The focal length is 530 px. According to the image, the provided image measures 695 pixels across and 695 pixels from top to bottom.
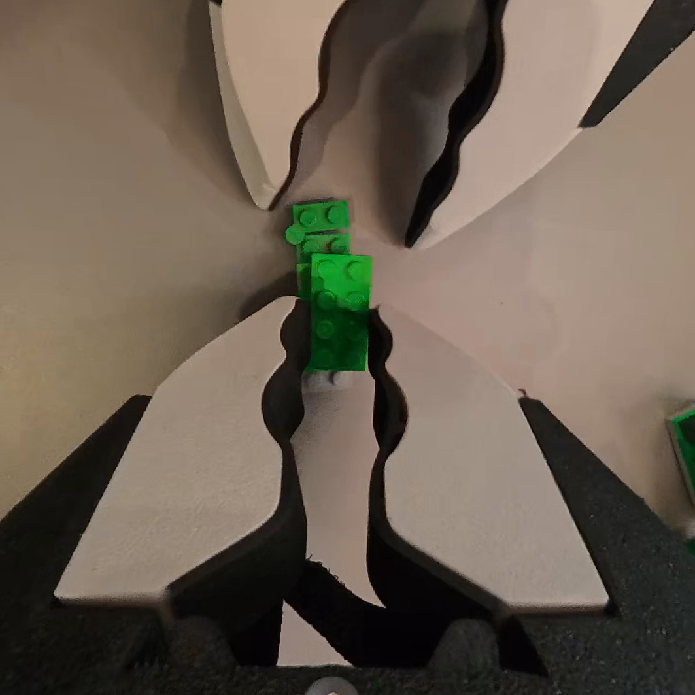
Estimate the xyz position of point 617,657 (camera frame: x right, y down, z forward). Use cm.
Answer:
(2.9, 3.4, 5.8)

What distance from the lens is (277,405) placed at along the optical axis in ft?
0.320

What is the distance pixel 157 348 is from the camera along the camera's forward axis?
0.156 m

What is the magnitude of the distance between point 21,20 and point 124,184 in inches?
1.82

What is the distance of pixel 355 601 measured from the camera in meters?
0.182

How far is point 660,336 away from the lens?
0.193m

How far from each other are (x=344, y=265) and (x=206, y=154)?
0.173 ft

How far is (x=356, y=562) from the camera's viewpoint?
0.183 meters

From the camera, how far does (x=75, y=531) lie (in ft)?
0.227

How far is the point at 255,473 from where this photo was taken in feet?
0.258

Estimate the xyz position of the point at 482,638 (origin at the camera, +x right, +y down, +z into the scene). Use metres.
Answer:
(0.015, 0.032, 0.059)

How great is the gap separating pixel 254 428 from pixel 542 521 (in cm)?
4.6

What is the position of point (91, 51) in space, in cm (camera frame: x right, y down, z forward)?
(-6.9, -7.9, 13.9)

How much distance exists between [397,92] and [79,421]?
0.137 metres

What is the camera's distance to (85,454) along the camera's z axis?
8.1 centimetres

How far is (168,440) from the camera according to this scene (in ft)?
0.276
